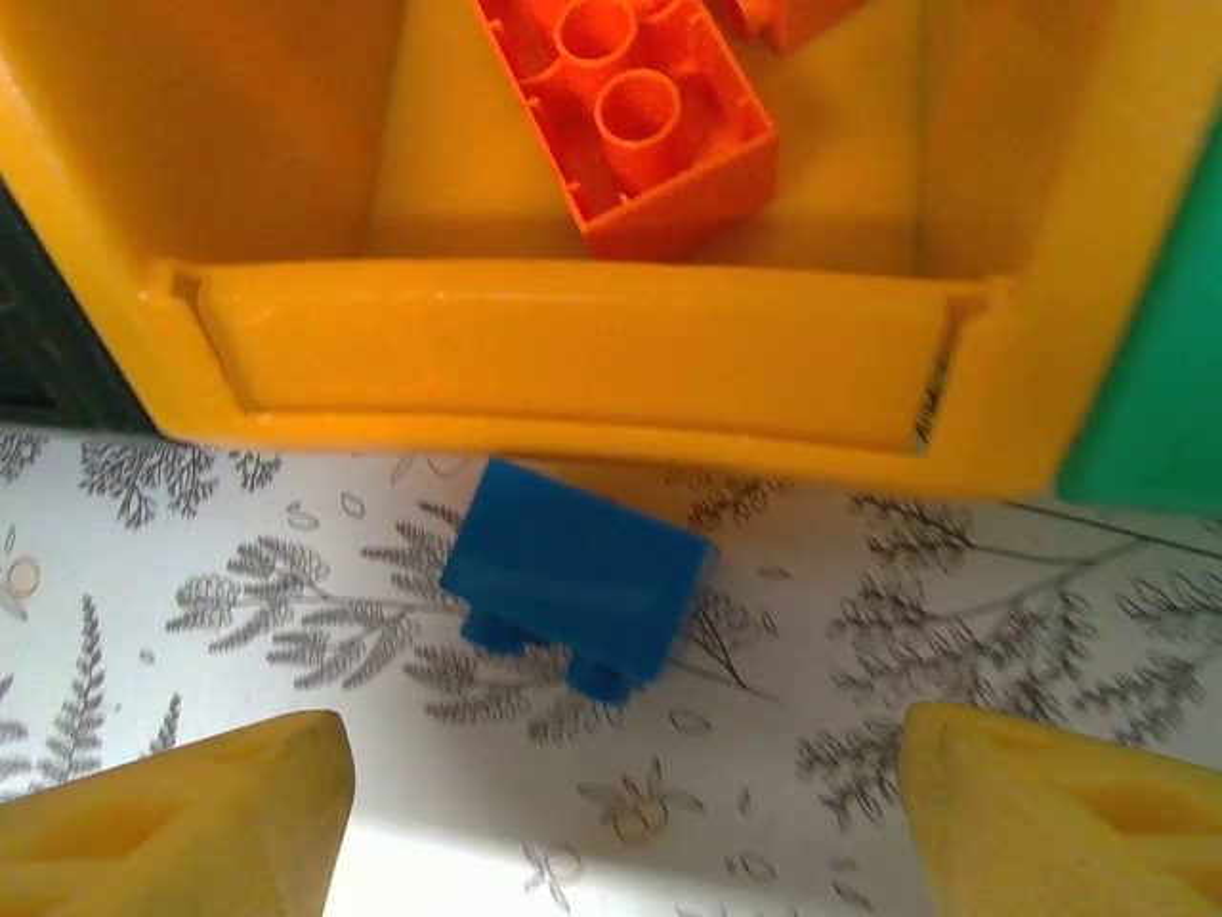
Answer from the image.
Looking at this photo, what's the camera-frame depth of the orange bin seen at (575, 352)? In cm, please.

Roughly 8.9 cm.

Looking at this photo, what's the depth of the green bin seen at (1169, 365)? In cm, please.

Roughly 7.2 cm.

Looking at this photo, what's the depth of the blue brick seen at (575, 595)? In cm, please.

Roughly 9.4 cm.

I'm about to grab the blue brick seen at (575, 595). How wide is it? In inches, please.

Roughly 0.8 in.

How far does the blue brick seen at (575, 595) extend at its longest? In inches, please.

Roughly 1.2 in.

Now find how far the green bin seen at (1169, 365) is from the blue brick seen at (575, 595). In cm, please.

Roughly 6.9 cm.

